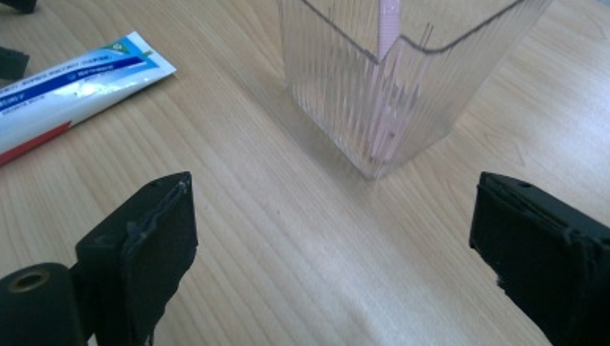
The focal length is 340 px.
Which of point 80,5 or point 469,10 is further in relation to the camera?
point 80,5

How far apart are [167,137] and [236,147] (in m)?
0.048

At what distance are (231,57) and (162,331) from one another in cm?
19.7

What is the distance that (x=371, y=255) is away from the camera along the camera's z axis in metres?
0.191

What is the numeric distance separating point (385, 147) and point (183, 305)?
134 millimetres

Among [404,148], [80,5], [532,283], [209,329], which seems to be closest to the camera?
[532,283]

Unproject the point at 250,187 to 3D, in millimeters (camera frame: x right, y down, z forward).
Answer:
(-33, 9, 211)

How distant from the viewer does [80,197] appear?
205 mm

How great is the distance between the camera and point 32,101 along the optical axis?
208 mm

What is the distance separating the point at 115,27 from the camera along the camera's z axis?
28.5cm

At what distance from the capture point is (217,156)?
22.2cm

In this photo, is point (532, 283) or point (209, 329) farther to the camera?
point (209, 329)

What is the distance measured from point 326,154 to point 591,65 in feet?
0.777

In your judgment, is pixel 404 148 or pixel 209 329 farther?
pixel 404 148

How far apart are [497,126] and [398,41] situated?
148mm

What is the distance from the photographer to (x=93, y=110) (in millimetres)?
228

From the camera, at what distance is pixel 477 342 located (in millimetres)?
171

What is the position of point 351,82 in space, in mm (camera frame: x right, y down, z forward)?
(23, -45, 170)

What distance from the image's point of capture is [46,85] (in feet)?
0.705

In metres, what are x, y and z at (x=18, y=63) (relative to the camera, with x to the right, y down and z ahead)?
(-0.202, -0.077, 0.237)

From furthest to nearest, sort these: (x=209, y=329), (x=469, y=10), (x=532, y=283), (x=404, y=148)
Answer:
(x=469, y=10) > (x=404, y=148) > (x=209, y=329) > (x=532, y=283)

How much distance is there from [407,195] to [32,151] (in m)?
0.244

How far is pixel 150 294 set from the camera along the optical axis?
69mm
